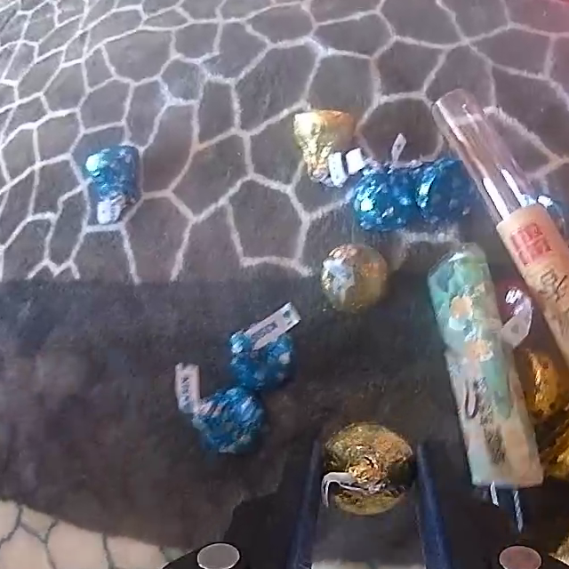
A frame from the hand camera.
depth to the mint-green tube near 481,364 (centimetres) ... 14.1
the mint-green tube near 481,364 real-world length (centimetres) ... 6.7
